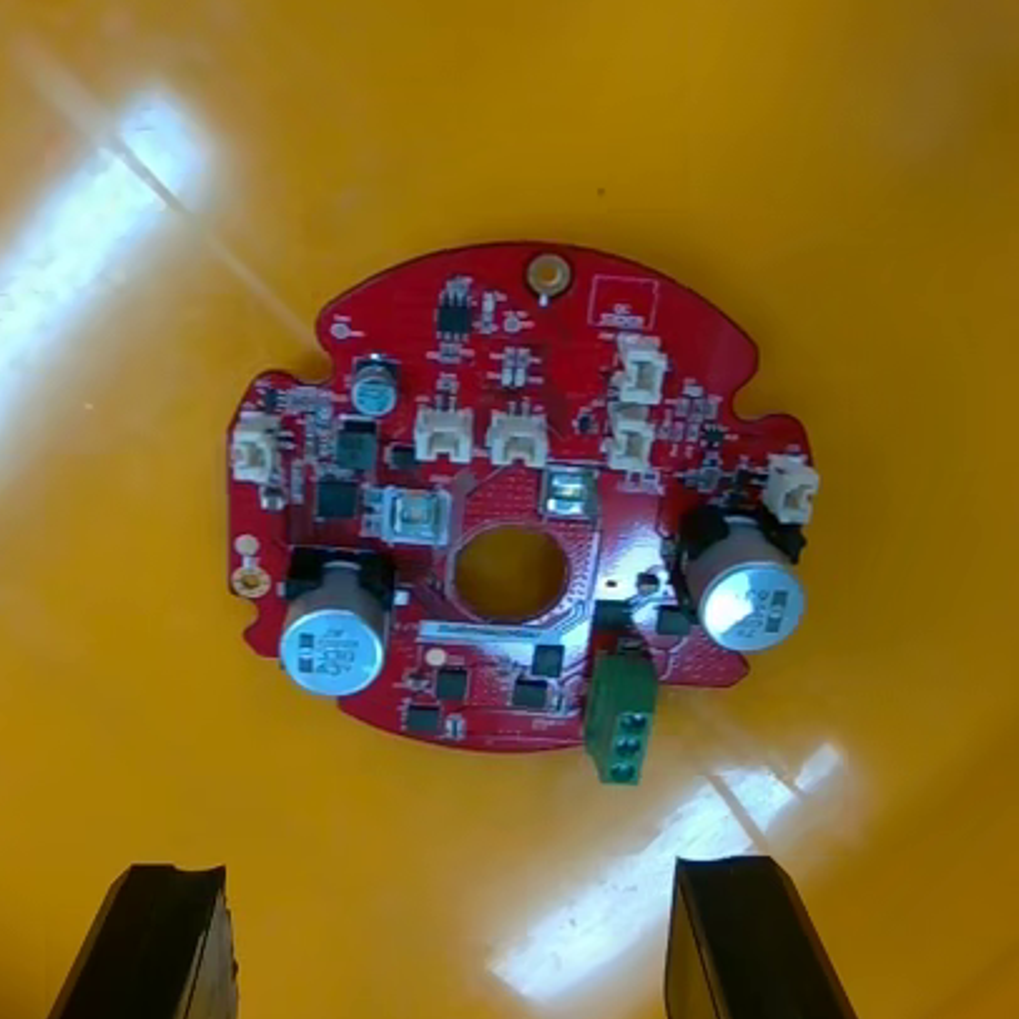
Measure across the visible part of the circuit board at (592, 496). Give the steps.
Actual size ≈ 8.9 cm
Opposite edges: (229, 496), (809, 496)
Size in pixels = 809 - 229 = 580 px
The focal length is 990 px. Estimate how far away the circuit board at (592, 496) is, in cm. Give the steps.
Depth = focal length * actual size / size in pixels = 990 * 8.9 / 580 = 15.2 cm
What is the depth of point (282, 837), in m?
0.182
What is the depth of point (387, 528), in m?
0.156
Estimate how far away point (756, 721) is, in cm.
17.7
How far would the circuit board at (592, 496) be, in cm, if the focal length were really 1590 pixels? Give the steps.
Depth = focal length * actual size / size in pixels = 1590 * 8.9 / 580 = 24.4 cm
